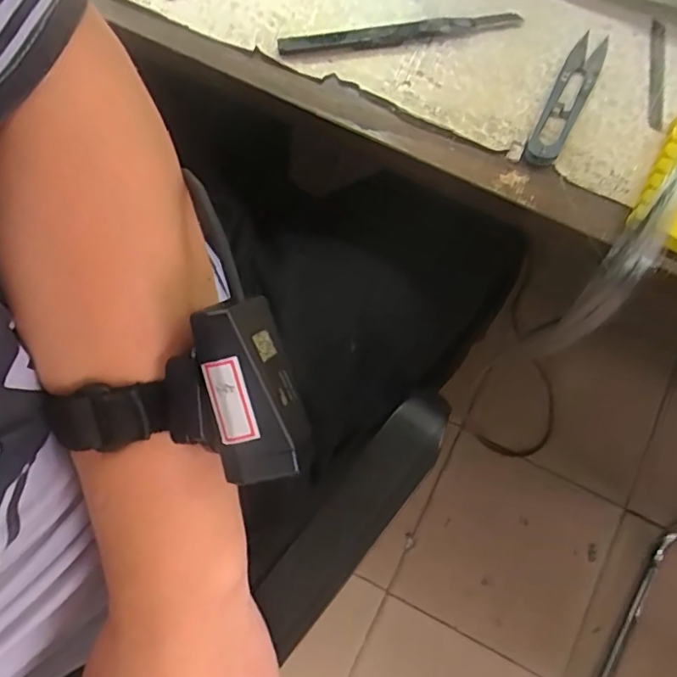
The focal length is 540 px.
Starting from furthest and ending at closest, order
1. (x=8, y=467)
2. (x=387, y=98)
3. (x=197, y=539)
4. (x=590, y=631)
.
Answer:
1. (x=590, y=631)
2. (x=387, y=98)
3. (x=197, y=539)
4. (x=8, y=467)

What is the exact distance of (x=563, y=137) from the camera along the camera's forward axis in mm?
337

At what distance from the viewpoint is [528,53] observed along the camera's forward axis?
1.160ft

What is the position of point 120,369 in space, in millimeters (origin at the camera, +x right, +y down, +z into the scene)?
(-86, 12, 212)

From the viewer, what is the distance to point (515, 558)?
89.0 cm

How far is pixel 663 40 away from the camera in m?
0.354

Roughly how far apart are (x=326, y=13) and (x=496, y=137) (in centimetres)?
14.4

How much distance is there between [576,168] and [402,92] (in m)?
0.119

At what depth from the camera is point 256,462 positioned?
0.207 meters

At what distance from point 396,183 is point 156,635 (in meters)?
0.300

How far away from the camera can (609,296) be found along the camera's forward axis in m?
0.351

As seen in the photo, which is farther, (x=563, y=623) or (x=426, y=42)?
(x=563, y=623)

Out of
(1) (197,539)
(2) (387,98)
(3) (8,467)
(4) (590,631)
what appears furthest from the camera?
(4) (590,631)

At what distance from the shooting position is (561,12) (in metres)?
0.362

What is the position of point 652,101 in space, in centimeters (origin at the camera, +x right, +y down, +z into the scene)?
(19.8, -14.9, 33.9)

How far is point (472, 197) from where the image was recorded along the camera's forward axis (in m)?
0.341

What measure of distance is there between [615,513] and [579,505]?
61 mm

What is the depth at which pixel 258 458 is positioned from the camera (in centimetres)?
20.7

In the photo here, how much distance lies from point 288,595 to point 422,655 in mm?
710

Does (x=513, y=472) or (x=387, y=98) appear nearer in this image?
(x=387, y=98)

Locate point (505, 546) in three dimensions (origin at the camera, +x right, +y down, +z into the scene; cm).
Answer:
(27.8, 34.8, 89.8)

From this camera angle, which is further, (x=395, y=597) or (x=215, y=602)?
(x=395, y=597)

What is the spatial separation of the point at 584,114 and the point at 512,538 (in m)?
0.750
